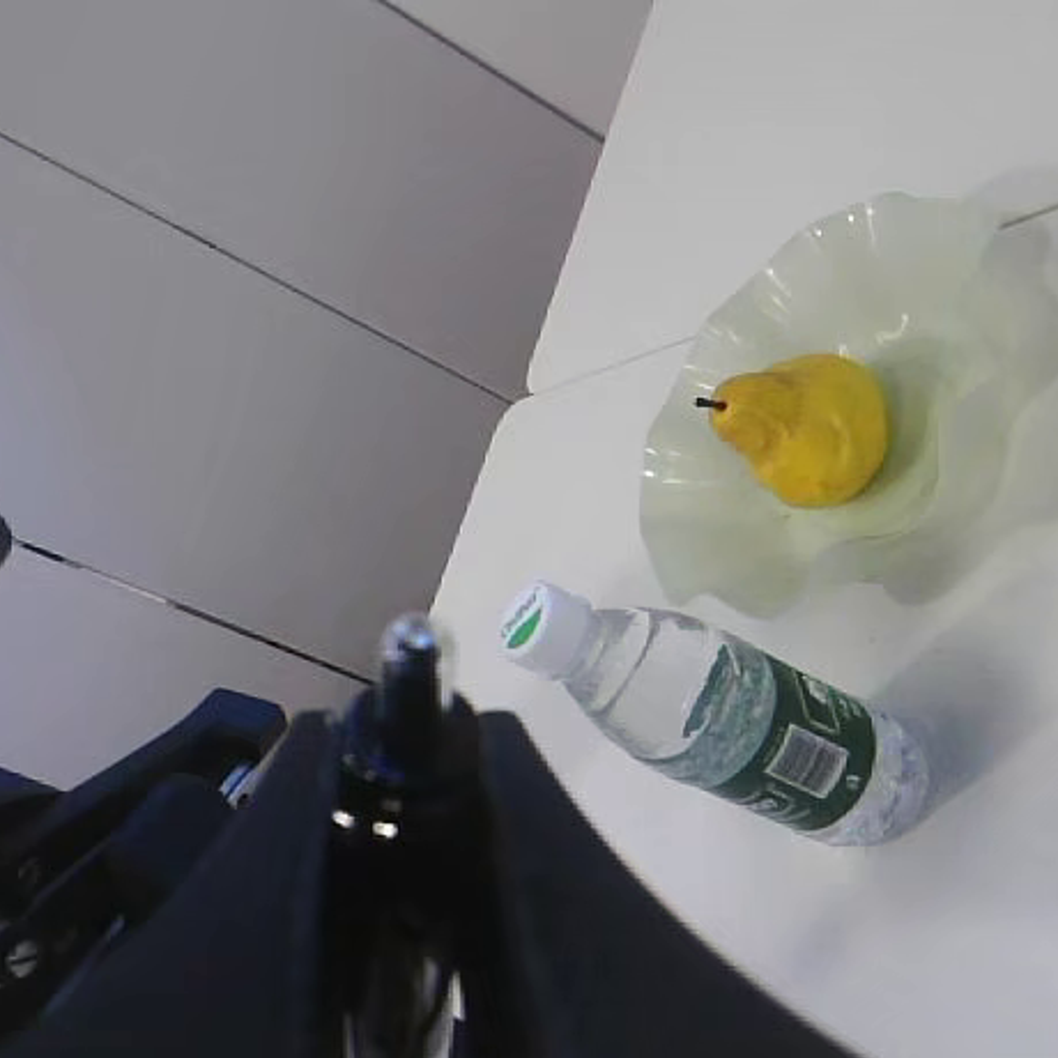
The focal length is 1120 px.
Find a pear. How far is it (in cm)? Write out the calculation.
Location: (799, 426)
Edges: (740, 455), (889, 409)
Span in the image = √((889 − 740)² + (455 − 409)²) = 156 px
Physical span ≈ 7.0 cm
Distance = focal length × physical span / span in the image = 1120 × 7.0 / 156 = 50.3 cm
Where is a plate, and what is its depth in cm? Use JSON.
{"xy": [957, 277], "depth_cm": 51.5}
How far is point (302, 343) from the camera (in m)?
1.40
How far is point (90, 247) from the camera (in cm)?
130.7
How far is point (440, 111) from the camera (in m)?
1.52
